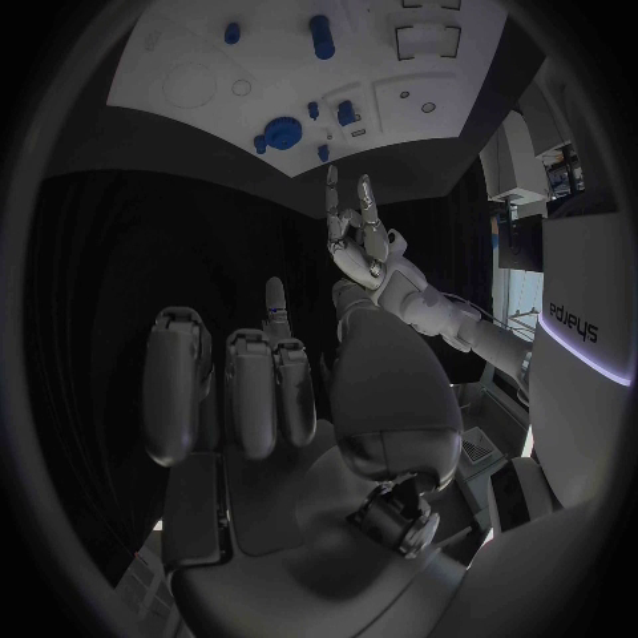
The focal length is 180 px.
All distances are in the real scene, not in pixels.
Prompt: What's the straight distance from the spot at (399, 193) over to the spot at (425, 181)?
Response: roughly 12.3 centimetres

Prompt: Please tell me the depth of the spot at (425, 181) as seen from the camera.
Response: roughly 44.2 centimetres

Prompt: For this image, determine the depth of the spot at (267, 186).
Response: roughly 41.3 centimetres

Prompt: Tell me the distance from the camera to the spot at (456, 370).
Response: roughly 109.0 centimetres

Prompt: So how far away from us is the spot at (319, 168) in this picture?
Response: roughly 36.9 centimetres

Prompt: Estimate the camera's range to the spot at (399, 193).
Response: roughly 55.6 centimetres

Prompt: How far is the spot at (386, 174) from where the picture was taken?
Response: roughly 41.7 centimetres

